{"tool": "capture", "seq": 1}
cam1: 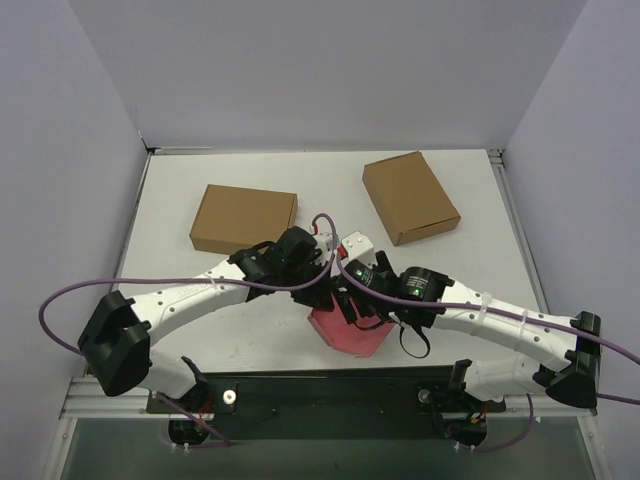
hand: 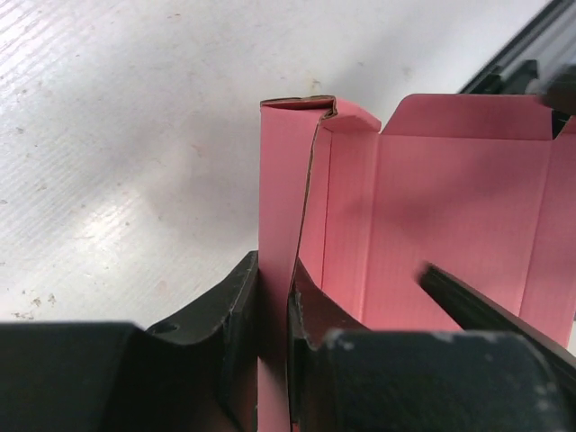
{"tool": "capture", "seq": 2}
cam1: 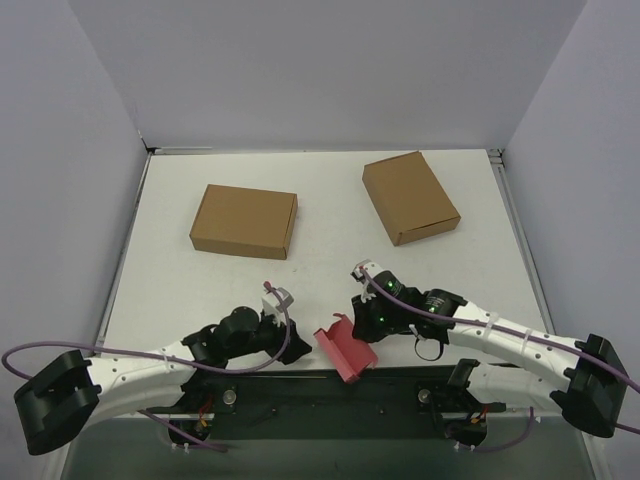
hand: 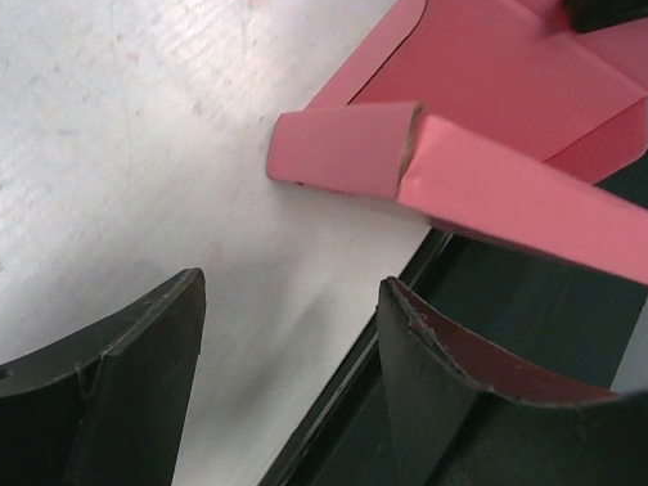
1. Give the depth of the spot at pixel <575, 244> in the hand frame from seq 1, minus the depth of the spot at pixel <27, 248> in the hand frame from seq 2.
0.041 m
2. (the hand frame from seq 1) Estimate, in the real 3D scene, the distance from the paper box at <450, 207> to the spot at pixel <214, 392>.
Around 0.181 m
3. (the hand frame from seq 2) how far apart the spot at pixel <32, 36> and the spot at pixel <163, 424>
Around 0.123 m
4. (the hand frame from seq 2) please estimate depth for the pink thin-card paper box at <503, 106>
Around 0.192 m
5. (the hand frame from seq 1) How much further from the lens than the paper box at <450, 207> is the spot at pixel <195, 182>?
Around 0.038 m
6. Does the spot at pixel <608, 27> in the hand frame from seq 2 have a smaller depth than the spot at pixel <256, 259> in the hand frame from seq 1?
No
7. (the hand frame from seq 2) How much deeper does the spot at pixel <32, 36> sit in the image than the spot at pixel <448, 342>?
Around 0.056 m
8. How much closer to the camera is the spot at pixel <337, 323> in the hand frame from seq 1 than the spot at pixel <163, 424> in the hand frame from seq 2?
0.034 m
